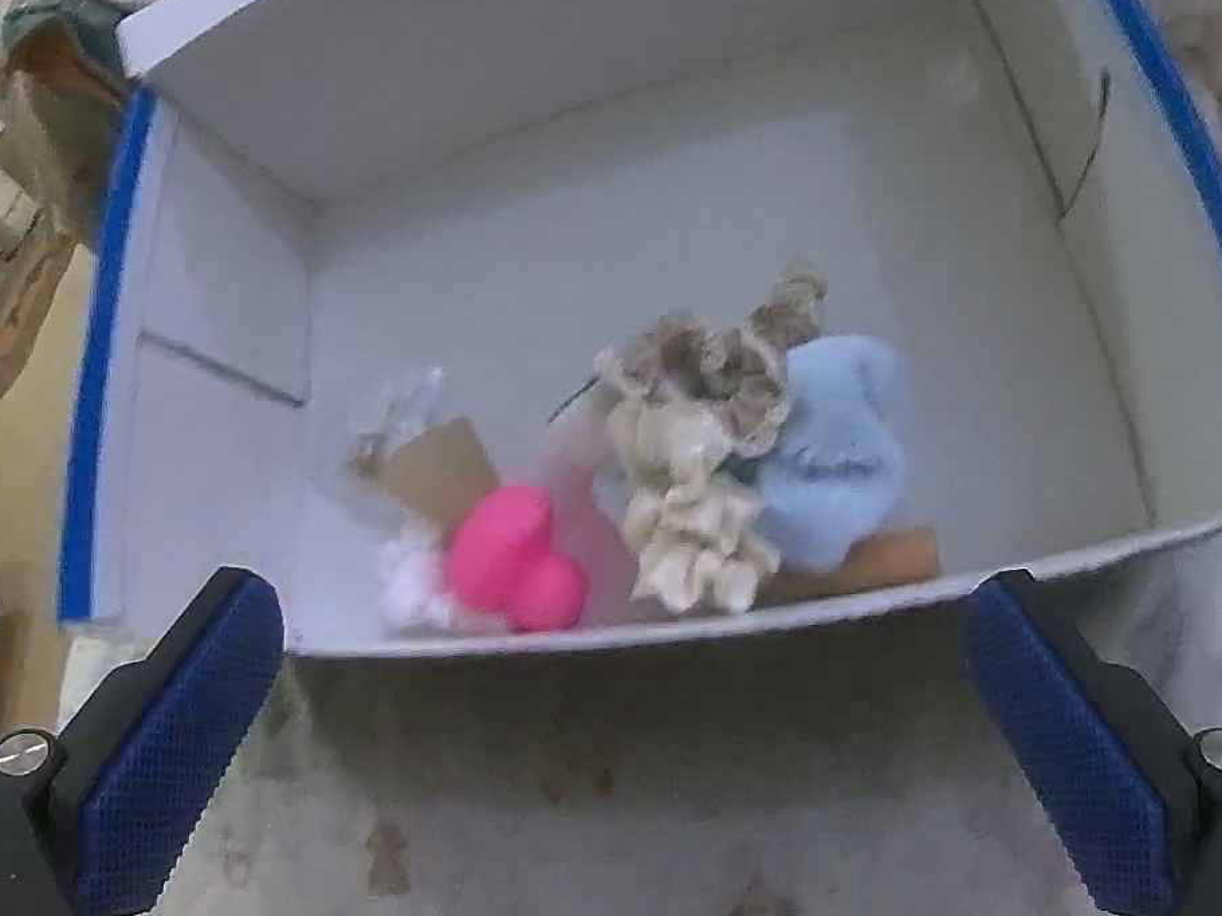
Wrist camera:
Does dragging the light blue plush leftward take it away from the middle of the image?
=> no
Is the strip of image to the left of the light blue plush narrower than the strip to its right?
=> no
